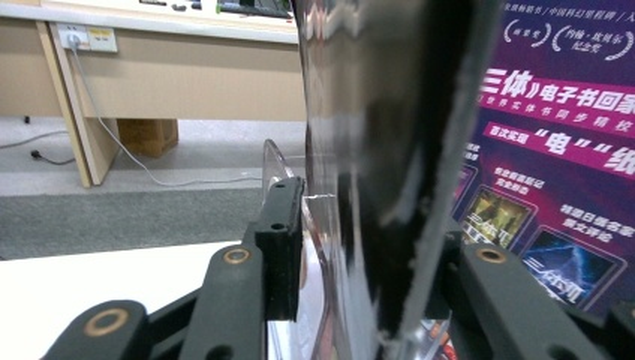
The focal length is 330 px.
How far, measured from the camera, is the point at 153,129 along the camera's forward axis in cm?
167.6

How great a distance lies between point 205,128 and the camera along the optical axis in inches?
83.63

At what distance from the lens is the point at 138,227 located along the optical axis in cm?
126.1

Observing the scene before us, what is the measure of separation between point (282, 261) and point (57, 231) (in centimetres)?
145.3

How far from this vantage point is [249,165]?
179.9cm

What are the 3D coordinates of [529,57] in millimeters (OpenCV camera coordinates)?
(133, -76, 201)

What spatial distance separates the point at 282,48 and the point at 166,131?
85.4 cm

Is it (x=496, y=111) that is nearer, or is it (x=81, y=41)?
(x=496, y=111)

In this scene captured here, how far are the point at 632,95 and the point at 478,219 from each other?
0.349 feet

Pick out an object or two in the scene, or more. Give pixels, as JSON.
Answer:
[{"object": "magazine", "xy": [375, 150]}]

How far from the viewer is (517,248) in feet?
0.663

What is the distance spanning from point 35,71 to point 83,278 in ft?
4.179

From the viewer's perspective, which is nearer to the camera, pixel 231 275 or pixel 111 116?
pixel 231 275

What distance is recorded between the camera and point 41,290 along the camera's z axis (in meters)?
0.274

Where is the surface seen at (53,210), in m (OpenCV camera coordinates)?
(-1.037, 0.119, 1.268)

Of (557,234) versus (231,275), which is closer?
(231,275)

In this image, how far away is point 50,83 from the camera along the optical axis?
1.191 metres

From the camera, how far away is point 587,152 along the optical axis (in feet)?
0.563
